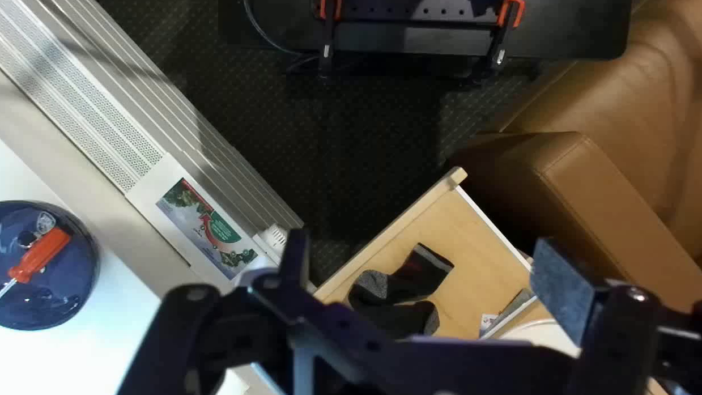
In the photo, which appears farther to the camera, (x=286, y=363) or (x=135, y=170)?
(x=135, y=170)

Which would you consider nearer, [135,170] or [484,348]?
[484,348]

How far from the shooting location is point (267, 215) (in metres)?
1.01

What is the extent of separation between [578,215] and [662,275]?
0.601ft

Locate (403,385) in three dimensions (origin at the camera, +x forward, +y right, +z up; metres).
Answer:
(0.072, 0.009, -0.033)

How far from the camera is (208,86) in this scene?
1.39 meters

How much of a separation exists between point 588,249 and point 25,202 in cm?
91.2

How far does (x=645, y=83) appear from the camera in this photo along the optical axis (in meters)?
0.94

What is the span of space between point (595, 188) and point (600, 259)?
140 mm

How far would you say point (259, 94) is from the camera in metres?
1.39

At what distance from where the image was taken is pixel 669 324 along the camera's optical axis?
0.11 metres

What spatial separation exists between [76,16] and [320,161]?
75.9 cm

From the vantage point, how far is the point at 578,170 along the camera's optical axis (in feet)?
2.25

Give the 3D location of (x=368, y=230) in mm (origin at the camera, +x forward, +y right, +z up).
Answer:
(1439, 61, -116)

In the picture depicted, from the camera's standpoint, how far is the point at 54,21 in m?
0.80

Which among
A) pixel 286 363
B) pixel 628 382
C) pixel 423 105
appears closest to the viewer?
pixel 628 382

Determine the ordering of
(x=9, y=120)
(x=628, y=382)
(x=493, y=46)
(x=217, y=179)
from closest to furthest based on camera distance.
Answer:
(x=628, y=382) < (x=493, y=46) < (x=9, y=120) < (x=217, y=179)

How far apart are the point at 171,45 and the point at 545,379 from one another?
1525 mm

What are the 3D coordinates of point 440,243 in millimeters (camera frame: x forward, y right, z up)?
(706, 152, -78)

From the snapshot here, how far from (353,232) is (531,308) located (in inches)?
31.72

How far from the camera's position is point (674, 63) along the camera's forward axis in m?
0.94

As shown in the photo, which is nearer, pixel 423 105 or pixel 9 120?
pixel 9 120

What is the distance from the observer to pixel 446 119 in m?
1.36
